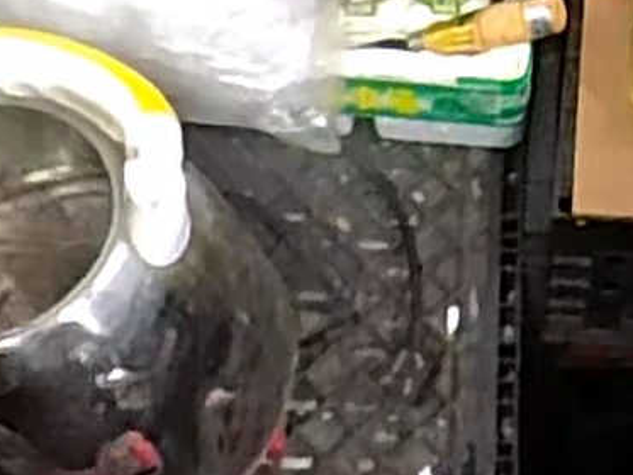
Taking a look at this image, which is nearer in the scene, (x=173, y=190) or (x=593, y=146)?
(x=173, y=190)

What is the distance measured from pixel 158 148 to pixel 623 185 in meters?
0.256

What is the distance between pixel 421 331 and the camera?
73.6 centimetres

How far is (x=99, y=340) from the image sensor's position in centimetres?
59.8

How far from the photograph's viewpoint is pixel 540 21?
694 millimetres

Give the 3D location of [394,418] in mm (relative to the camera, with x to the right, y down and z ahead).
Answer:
(45, 105, 725)

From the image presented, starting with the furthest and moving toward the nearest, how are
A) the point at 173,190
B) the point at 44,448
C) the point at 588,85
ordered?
the point at 588,85
the point at 44,448
the point at 173,190

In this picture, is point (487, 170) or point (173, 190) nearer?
point (173, 190)

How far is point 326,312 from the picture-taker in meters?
0.752

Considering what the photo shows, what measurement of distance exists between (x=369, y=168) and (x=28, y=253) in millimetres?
208

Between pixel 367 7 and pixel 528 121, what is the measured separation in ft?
0.384

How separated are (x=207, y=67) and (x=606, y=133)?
0.717 feet

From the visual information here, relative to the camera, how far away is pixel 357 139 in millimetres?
802

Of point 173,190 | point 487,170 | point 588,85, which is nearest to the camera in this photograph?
point 173,190

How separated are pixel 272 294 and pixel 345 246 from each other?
78mm

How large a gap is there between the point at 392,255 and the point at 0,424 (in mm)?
248

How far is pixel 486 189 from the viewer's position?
774 millimetres

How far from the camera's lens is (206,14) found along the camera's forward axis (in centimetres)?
67.7

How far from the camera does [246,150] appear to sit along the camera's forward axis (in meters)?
0.816

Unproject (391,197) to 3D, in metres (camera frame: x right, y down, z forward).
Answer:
(0.047, -0.025, 0.784)

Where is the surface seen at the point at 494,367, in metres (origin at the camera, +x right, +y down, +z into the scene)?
(0.104, 0.076, 0.727)

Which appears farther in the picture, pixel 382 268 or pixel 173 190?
pixel 382 268

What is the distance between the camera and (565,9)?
27.81 inches
